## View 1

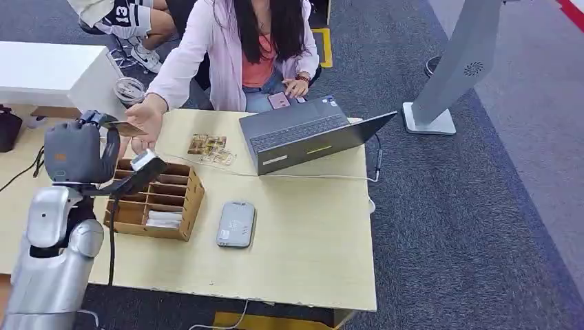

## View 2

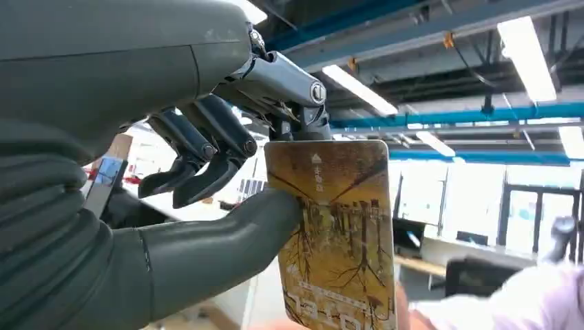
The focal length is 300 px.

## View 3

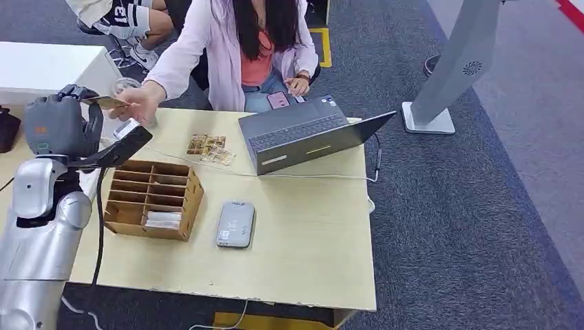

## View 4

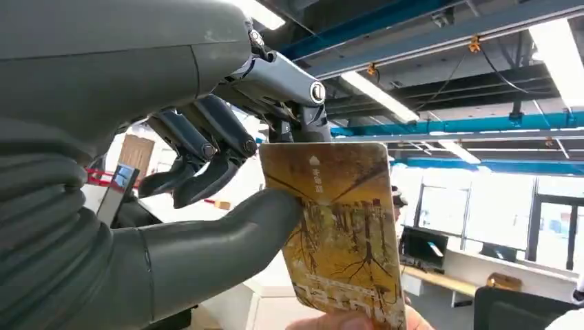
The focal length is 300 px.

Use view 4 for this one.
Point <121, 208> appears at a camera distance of 97.3 cm.
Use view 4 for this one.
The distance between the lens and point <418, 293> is 245.6 cm.
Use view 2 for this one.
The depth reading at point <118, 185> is 102.9 cm.
